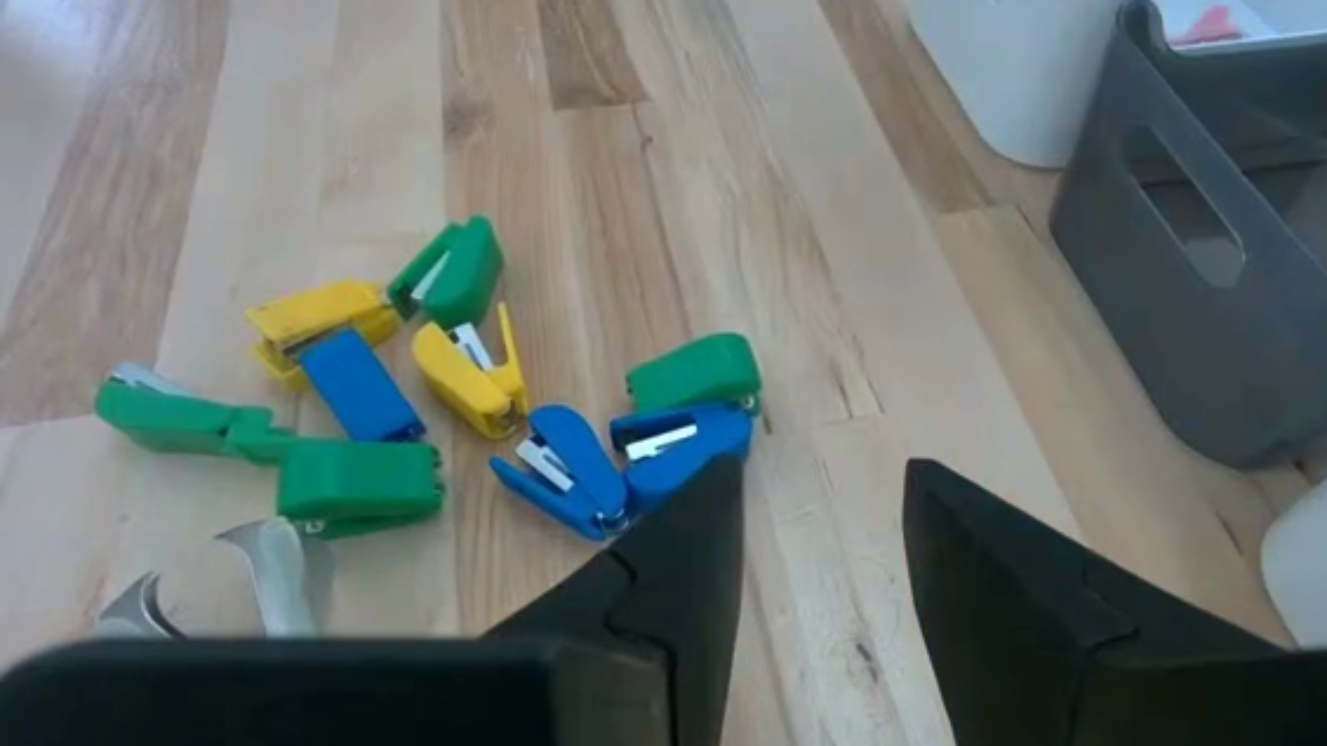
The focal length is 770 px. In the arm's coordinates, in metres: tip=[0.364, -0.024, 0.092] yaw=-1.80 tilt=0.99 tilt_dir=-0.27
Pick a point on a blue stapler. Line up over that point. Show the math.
Blue stapler: at (568, 483)
Going straight down, the gripper lands at: (772, 672)
Offset right in the image ≈ -0.056 m
Offset up in the image ≈ 0.043 m
Image right, in the arm's axes = (cos(yaw), sin(yaw)) = (cos(-1.80), sin(-1.80)) = (-0.227, -0.974)
Image up, in the arm's axes = (-sin(yaw), cos(yaw)) = (0.974, -0.227)
Move = offset right × image right + offset up × image up = -0.056 × (-0.227, -0.974) + 0.043 × (0.974, -0.227) = (0.055, 0.045) m
Target = tip + move = (0.364, -0.024) + (0.055, 0.045) = (0.419, 0.021) m
Length of the move = √(0.055² + 0.045²) = 0.071 m
Already lined up (within 0.02 m)? 0.071 ≥ 0.02, so no
